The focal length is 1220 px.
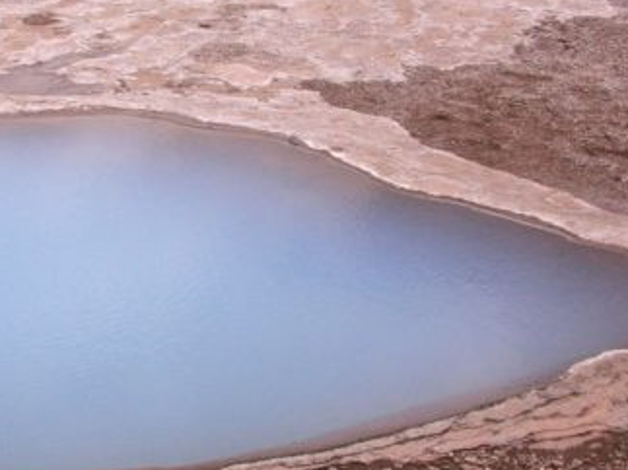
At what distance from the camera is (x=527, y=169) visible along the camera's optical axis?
6.10 meters

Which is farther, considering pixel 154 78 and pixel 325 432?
pixel 154 78

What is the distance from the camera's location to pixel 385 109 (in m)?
6.77

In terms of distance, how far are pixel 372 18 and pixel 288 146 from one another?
7.44 ft

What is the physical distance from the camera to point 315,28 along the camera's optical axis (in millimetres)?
7988

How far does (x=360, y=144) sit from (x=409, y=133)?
32 centimetres

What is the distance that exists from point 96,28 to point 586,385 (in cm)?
460

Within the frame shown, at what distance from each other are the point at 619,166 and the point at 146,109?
2442 millimetres

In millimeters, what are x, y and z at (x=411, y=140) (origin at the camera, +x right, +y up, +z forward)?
(494, 489, 6388)

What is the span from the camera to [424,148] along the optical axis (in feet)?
20.7

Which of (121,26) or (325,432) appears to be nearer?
(325,432)

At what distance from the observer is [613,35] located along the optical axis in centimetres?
808

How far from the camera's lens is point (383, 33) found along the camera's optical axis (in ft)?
26.0

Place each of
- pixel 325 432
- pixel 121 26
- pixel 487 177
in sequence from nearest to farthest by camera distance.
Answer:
pixel 325 432 → pixel 487 177 → pixel 121 26

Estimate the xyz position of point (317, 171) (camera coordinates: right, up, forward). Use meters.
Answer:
(0.02, 0.31, 6.04)

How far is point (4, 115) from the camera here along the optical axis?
6473mm

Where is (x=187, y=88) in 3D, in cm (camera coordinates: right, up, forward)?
(-72, 84, 690)

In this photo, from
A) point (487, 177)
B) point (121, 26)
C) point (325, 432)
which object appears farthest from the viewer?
point (121, 26)

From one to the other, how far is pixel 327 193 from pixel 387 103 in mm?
1173

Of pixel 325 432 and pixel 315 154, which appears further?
pixel 315 154

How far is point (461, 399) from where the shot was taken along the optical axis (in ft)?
14.2

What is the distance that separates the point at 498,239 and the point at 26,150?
2.41m

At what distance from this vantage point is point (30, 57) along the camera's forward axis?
7.31m
